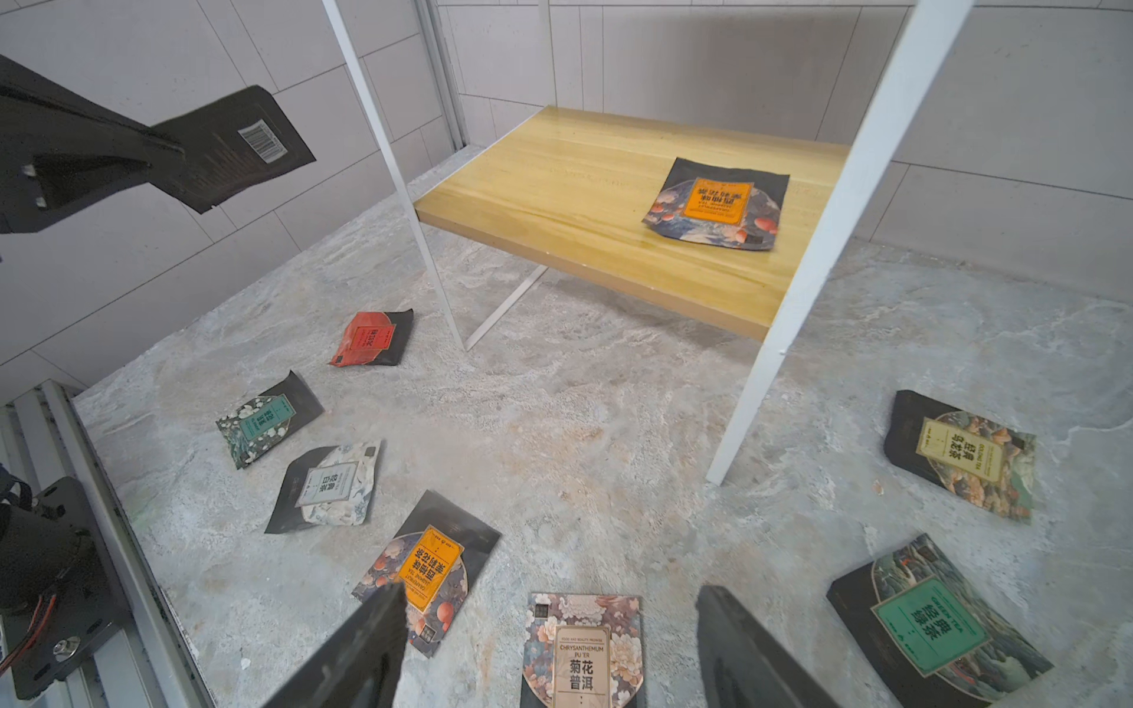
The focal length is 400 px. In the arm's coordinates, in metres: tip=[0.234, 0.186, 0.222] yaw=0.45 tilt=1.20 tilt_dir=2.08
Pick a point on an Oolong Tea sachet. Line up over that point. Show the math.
Oolong Tea sachet: at (959, 455)
Where the gripper would land: (596, 699)
Offset right in the image ≈ 0.291 m
Offset up in the image ≈ 0.140 m
Image right, in the arm's axes = (cos(yaw), sin(yaw)) = (cos(0.45), sin(0.45)) = (0.900, 0.435)
Image up, in the arm's axes = (-sin(yaw), cos(yaw)) = (-0.435, 0.900)
Move = offset right × image right + offset up × image up = 0.291 × (0.900, 0.435) + 0.140 × (-0.435, 0.900) = (0.201, 0.253) m
Target = tip + move = (0.234, 0.186) + (0.201, 0.253) = (0.435, 0.439) m
Distance to move = √(0.201² + 0.253²) = 0.323 m
Lined up already (within 0.02 m)? 0.323 ≥ 0.02, so no
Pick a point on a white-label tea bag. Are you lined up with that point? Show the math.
White-label tea bag: at (327, 488)
Where the gripper would land: (596, 699)
Offset right in the image ≈ -0.237 m
Offset up in the image ≈ 0.144 m
Image right, in the arm's axes = (cos(yaw), sin(yaw)) = (cos(0.45), sin(0.45)) = (0.900, 0.435)
Image up, in the arm's axes = (-sin(yaw), cos(yaw)) = (-0.435, 0.900)
Move = offset right × image right + offset up × image up = -0.237 × (0.900, 0.435) + 0.144 × (-0.435, 0.900) = (-0.276, 0.027) m
Target = tip + move = (0.234, 0.186) + (-0.276, 0.027) = (-0.042, 0.213) m
Distance to move = √((-0.276)² + 0.027²) = 0.277 m
Lined up (within 0.02 m)? 0.277 ≥ 0.02, so no
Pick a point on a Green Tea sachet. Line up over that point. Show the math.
Green Tea sachet: at (932, 624)
Where the gripper would land: (596, 699)
Offset right in the image ≈ 0.212 m
Offset up in the image ≈ 0.034 m
Image right, in the arm's axes = (cos(yaw), sin(yaw)) = (cos(0.45), sin(0.45)) = (0.900, 0.435)
Image up, in the arm's axes = (-sin(yaw), cos(yaw)) = (-0.435, 0.900)
Move = offset right × image right + offset up × image up = 0.212 × (0.900, 0.435) + 0.034 × (-0.435, 0.900) = (0.176, 0.123) m
Target = tip + move = (0.234, 0.186) + (0.176, 0.123) = (0.410, 0.309) m
Distance to move = √(0.176² + 0.123²) = 0.215 m
Lined up already (within 0.02 m)? 0.215 ≥ 0.02, so no
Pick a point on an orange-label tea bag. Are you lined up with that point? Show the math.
Orange-label tea bag: at (428, 567)
Where the gripper would land: (596, 699)
Offset right in the image ≈ -0.127 m
Offset up in the image ≈ 0.077 m
Image right, in the arm's axes = (cos(yaw), sin(yaw)) = (cos(0.45), sin(0.45)) = (0.900, 0.435)
Image up, in the arm's axes = (-sin(yaw), cos(yaw)) = (-0.435, 0.900)
Move = offset right × image right + offset up × image up = -0.127 × (0.900, 0.435) + 0.077 × (-0.435, 0.900) = (-0.148, 0.014) m
Target = tip + move = (0.234, 0.186) + (-0.148, 0.014) = (0.086, 0.200) m
Distance to move = √((-0.148)² + 0.014²) = 0.149 m
Lined up (within 0.02 m)? 0.149 ≥ 0.02, so no
